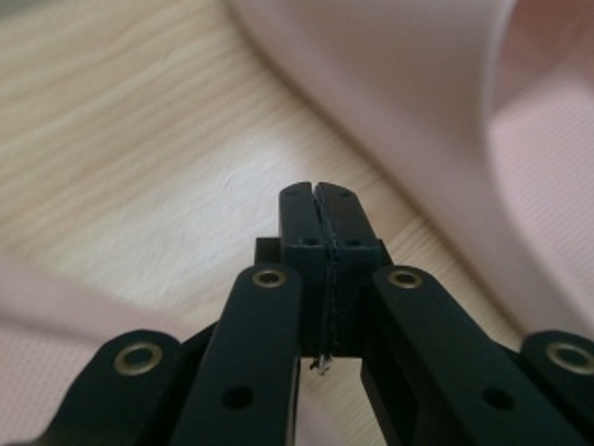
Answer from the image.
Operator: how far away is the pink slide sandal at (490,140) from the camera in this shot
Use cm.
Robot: about 13 cm
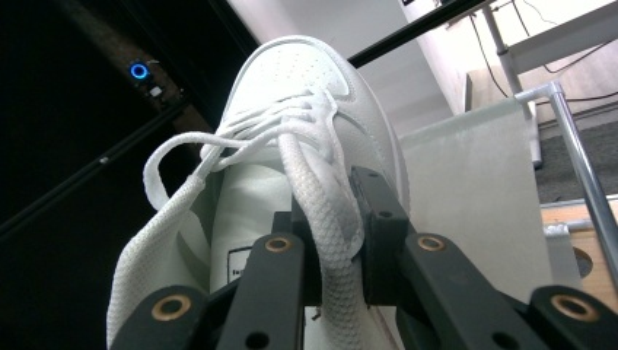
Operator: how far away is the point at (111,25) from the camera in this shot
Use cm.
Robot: about 126 cm
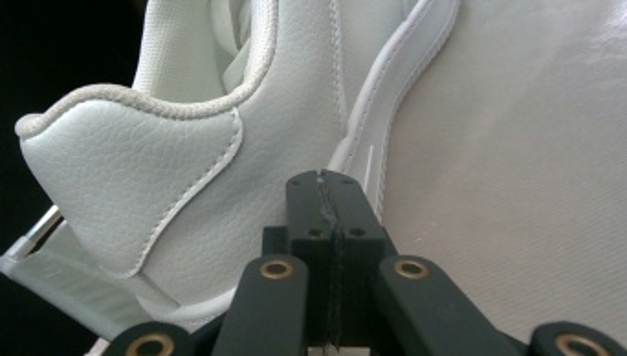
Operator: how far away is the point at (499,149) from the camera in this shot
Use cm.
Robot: about 16 cm
